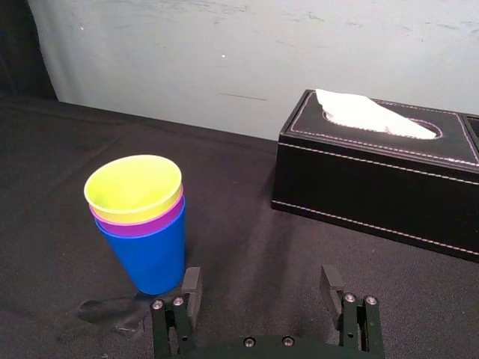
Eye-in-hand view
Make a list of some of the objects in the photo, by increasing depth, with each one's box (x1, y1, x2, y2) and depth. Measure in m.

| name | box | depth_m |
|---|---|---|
| purple plastic cup | [91, 195, 185, 237] | 0.190 |
| blue plastic cup | [95, 205, 186, 295] | 0.214 |
| yellow plastic cup | [84, 155, 182, 224] | 0.232 |
| black leather tissue box | [272, 90, 479, 262] | 0.255 |
| white tissue | [316, 89, 436, 139] | 0.293 |

